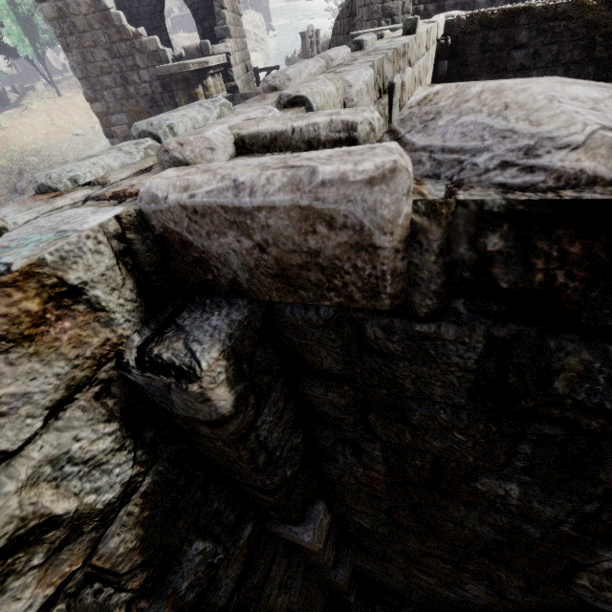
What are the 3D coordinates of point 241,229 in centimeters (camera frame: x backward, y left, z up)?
(-77, 16, 19)

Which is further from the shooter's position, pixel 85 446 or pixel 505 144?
pixel 85 446

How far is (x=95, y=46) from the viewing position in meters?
11.1

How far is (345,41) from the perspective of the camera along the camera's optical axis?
40.8 ft

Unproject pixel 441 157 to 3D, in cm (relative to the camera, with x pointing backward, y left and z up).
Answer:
(-70, -31, 34)

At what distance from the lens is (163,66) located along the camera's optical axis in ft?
34.2

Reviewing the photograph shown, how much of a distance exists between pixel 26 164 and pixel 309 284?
146 feet

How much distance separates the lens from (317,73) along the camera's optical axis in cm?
281

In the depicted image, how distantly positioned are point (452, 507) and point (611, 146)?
1.79 meters

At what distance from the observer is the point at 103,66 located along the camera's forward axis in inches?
453

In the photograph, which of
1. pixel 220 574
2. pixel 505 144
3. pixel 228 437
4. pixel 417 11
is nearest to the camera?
pixel 505 144

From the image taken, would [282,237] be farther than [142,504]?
No

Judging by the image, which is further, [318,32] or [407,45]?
[318,32]

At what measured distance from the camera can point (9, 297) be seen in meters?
0.63

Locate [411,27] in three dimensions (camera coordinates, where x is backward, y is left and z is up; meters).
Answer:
(-4.72, -1.63, 4.30)

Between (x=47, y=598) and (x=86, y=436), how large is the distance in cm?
40

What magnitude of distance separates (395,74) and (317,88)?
2.53 m

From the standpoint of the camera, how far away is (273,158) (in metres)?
0.78

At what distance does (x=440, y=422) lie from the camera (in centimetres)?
114

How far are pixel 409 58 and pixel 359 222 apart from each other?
5.13 metres

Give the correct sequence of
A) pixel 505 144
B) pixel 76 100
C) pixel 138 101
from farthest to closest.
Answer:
pixel 76 100 → pixel 138 101 → pixel 505 144

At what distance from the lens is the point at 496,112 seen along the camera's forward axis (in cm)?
65

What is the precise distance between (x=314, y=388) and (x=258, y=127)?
103 cm
